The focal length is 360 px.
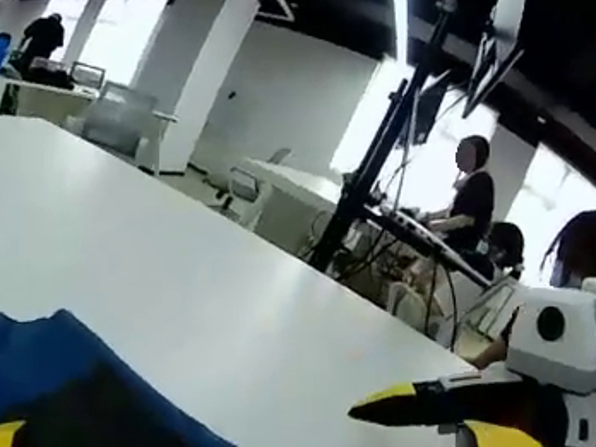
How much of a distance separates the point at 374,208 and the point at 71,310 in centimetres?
65.2

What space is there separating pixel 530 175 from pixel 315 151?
3029 millimetres

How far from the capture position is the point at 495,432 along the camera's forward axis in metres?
0.089

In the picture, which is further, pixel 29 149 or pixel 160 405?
pixel 29 149

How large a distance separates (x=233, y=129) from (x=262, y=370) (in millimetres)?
4938

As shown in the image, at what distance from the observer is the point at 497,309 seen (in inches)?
164.36

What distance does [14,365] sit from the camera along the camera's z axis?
14.1 centimetres

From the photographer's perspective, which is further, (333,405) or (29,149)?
(29,149)

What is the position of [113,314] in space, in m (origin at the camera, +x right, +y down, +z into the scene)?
(-0.139, 0.067, 0.243)

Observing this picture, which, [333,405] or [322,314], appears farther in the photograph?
[322,314]

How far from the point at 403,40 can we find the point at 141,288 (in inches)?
160.48

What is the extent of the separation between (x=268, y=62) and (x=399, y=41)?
6.449 feet

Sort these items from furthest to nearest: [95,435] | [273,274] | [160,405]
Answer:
[273,274] > [160,405] > [95,435]

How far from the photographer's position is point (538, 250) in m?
4.228

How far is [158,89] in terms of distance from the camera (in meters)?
3.853

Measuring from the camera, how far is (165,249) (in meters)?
0.399

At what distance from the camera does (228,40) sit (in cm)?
406.9

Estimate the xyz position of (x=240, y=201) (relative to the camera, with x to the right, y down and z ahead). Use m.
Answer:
(-0.499, -0.200, 3.153)

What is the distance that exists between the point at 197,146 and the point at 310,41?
7.318ft

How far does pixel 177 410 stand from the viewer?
0.176 meters

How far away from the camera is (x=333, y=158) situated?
15.568 feet

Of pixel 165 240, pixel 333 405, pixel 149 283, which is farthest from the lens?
pixel 165 240

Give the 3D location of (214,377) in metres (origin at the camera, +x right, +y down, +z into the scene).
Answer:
(-0.058, 0.109, 0.235)
